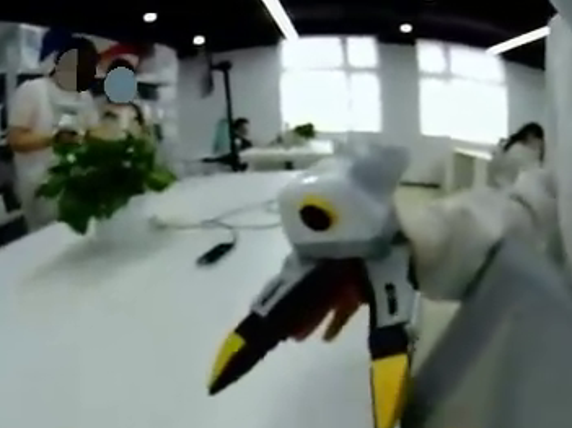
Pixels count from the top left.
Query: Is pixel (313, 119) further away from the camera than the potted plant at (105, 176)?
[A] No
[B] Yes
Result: [B] Yes
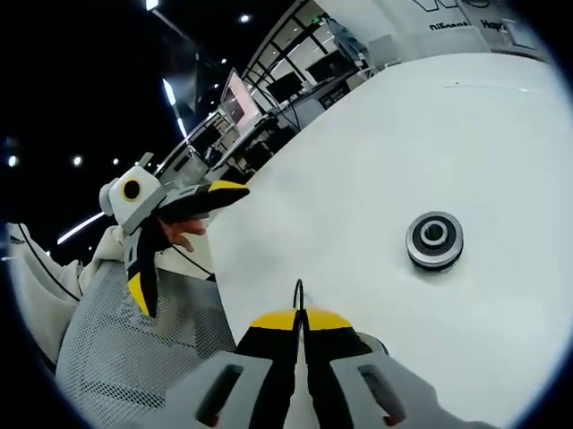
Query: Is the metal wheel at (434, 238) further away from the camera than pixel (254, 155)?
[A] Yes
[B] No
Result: [B] No
